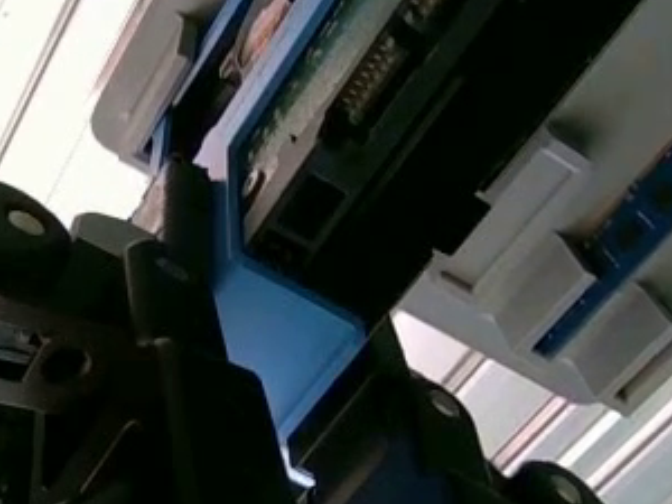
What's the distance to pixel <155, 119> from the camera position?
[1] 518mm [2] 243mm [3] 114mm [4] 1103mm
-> [2] 243mm
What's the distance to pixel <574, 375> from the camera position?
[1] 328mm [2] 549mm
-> [1] 328mm
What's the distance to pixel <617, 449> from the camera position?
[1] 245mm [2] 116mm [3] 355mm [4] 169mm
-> [3] 355mm
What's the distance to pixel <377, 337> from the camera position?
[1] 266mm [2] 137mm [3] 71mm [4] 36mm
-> [2] 137mm
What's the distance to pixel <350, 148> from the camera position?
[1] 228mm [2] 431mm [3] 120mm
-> [3] 120mm
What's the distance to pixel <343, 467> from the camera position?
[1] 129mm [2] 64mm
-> [1] 129mm
